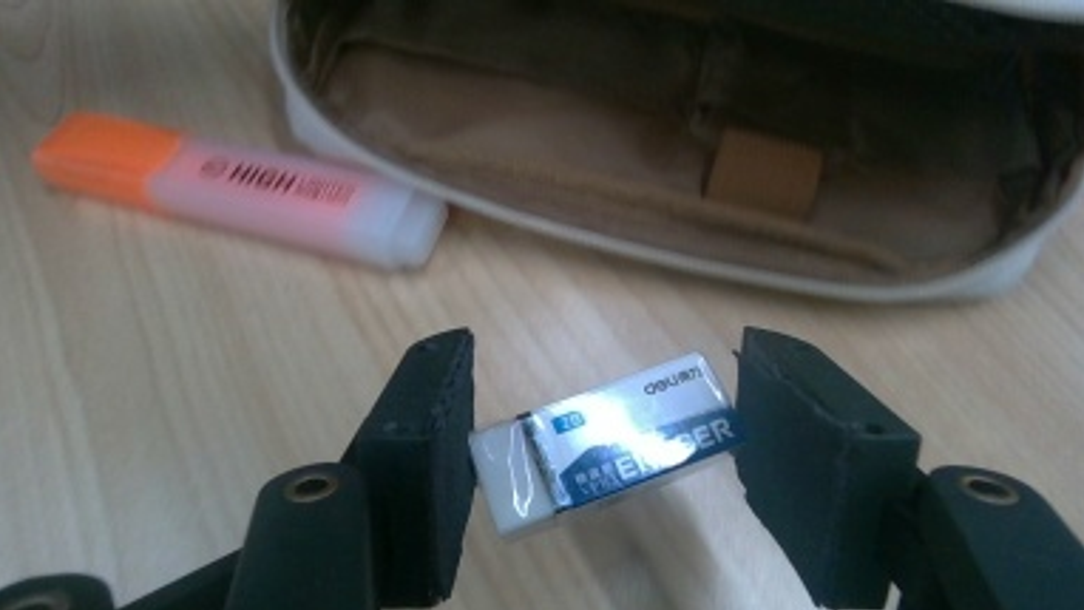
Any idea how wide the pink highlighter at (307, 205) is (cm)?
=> 2.3 centimeters
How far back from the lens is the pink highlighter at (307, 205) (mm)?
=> 164 millimeters
